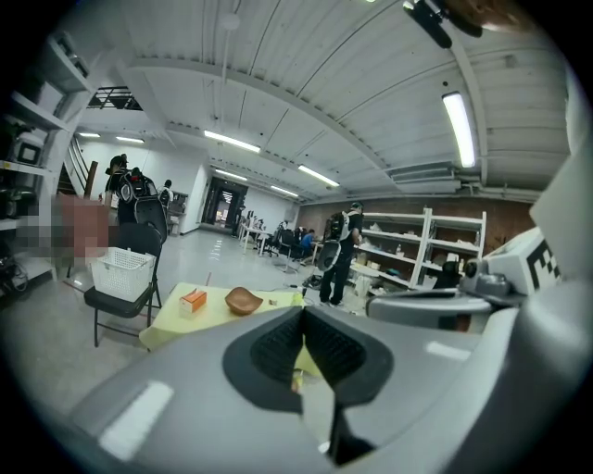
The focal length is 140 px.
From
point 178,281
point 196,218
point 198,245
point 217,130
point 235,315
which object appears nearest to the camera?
point 235,315

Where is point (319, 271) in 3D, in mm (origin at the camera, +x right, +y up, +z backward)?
(512, -1014, -3946)

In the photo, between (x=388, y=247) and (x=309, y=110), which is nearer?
(x=309, y=110)

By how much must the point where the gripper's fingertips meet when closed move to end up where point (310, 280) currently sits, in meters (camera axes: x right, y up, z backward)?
(0.184, -0.835, -2.667)

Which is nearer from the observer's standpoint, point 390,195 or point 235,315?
point 235,315

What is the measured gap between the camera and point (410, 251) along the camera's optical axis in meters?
2.574

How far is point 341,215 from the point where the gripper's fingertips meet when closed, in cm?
176.4

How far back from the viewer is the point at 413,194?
2668 mm

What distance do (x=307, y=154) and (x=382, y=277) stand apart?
11.427 ft

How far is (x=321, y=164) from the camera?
3.396m

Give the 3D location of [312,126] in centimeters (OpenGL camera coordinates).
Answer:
(19.9, 196.7, -209.7)

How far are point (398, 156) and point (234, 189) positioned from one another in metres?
5.652

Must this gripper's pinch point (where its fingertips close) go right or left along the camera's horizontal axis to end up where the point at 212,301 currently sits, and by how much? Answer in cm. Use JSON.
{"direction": "left", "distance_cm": 57.9}

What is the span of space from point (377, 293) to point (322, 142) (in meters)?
3.288

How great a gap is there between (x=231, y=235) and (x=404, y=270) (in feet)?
19.752

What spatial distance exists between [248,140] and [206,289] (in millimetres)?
3395

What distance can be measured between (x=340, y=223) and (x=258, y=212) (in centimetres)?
427.3

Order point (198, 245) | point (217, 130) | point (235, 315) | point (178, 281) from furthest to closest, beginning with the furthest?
point (198, 245) > point (217, 130) > point (178, 281) > point (235, 315)

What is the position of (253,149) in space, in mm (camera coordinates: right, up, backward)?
(-990, 1802, -2518)

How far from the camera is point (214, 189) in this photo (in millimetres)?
5148

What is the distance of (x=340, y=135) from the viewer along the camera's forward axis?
1889 mm

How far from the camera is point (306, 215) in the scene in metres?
6.253

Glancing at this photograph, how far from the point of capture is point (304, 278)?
306.5 centimetres

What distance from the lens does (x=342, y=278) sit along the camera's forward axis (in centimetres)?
194.8

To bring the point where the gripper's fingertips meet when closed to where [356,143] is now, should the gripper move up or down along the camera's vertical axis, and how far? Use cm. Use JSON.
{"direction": "up", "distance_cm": 168.2}

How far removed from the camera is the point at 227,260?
9.292ft
